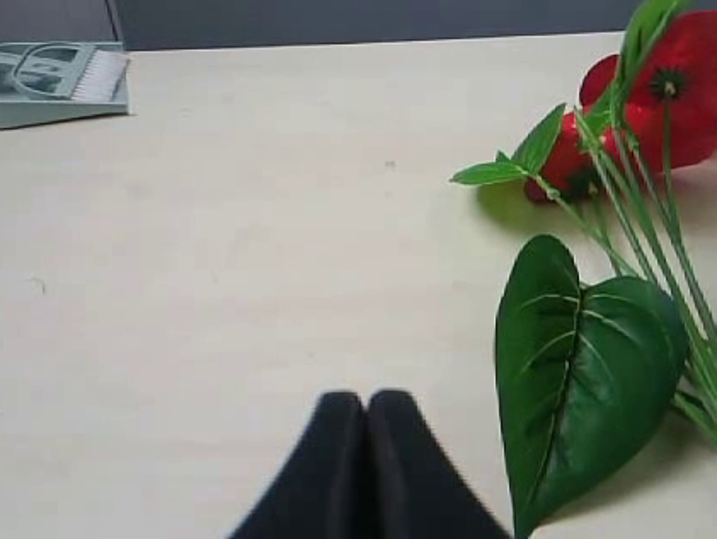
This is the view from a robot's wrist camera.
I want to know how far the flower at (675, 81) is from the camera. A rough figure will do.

44 cm, roughly.

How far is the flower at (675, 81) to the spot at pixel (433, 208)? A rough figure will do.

Around 14 cm, point to point.

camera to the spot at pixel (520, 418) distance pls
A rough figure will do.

About 31 cm.

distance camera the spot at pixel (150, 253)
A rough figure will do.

44 cm or so.

